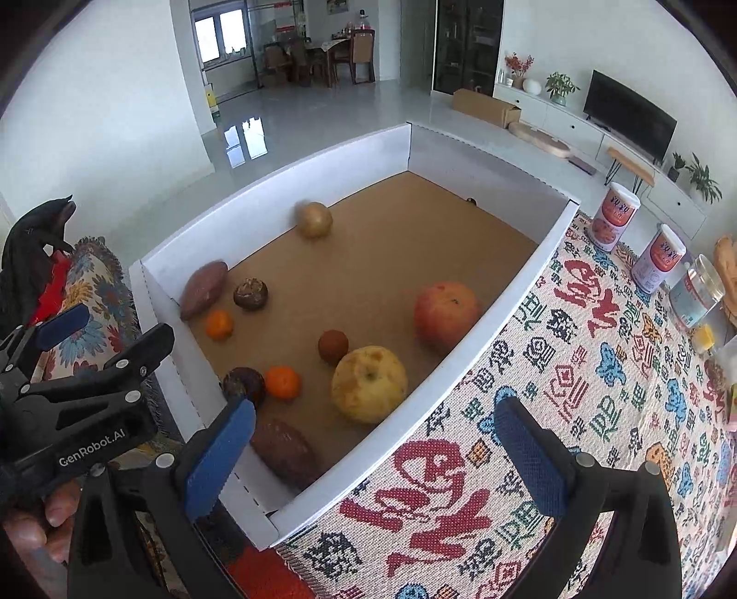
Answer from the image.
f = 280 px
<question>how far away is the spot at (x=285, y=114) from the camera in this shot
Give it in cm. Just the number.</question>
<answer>220.4</answer>
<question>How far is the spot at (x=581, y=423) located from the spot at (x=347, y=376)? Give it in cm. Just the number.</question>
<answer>25.5</answer>
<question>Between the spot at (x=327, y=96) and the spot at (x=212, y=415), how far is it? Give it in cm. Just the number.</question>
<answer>358.3</answer>
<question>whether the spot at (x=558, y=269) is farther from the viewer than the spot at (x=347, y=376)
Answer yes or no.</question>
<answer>yes</answer>
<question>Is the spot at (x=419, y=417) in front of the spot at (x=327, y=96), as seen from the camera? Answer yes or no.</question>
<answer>yes</answer>
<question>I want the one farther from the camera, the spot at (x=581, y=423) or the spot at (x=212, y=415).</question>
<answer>spot at (x=581, y=423)</answer>
